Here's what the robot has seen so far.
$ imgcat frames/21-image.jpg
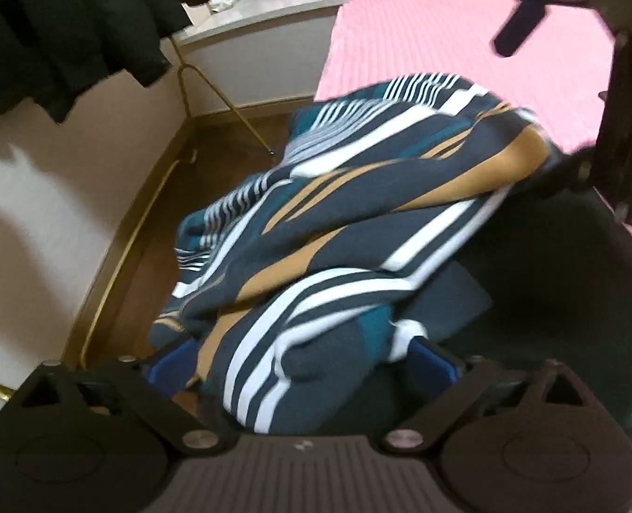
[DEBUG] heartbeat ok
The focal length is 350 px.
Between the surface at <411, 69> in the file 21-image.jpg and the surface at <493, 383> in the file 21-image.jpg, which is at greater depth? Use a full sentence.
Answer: From the camera's viewpoint, the farther of the surface at <411, 69> in the file 21-image.jpg and the surface at <493, 383> in the file 21-image.jpg is the surface at <411, 69> in the file 21-image.jpg.
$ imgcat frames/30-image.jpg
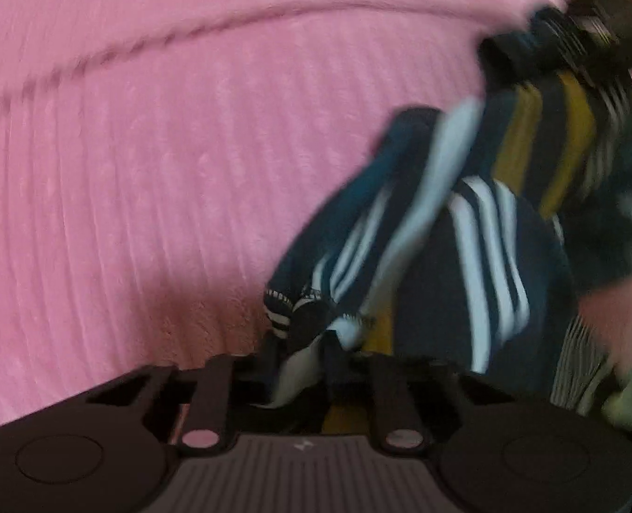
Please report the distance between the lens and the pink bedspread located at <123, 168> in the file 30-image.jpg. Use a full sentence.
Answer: The distance from the camera to the pink bedspread located at <123, 168> in the file 30-image.jpg comes out to 0.120 m.
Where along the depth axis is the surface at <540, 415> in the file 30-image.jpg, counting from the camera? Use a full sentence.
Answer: The camera depth at the surface at <540, 415> in the file 30-image.jpg is 0.061 m.
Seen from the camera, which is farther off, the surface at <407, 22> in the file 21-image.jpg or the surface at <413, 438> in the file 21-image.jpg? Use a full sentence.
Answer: Between the surface at <413, 438> in the file 21-image.jpg and the surface at <407, 22> in the file 21-image.jpg, the one that lies farther from the camera is the surface at <407, 22> in the file 21-image.jpg.
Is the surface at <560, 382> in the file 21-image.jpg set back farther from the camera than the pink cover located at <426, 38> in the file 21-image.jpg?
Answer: No.
